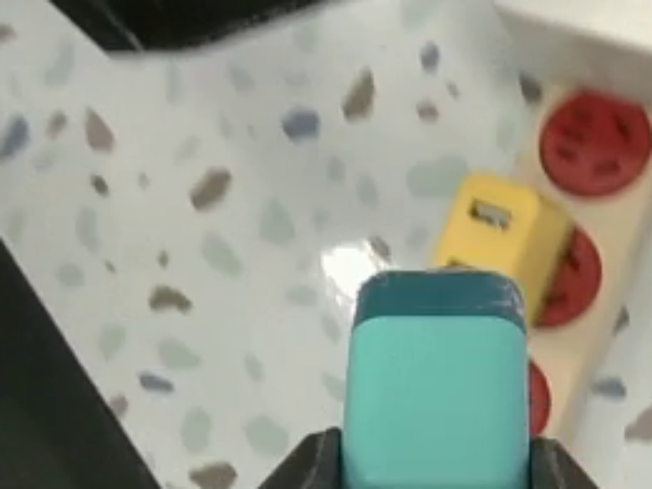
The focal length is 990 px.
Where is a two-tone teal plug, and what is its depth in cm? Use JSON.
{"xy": [435, 412], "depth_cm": 13.3}
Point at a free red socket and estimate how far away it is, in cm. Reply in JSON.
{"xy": [595, 144], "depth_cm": 31.6}
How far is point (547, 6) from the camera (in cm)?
26.3
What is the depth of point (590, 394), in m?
0.343
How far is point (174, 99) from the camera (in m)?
0.403
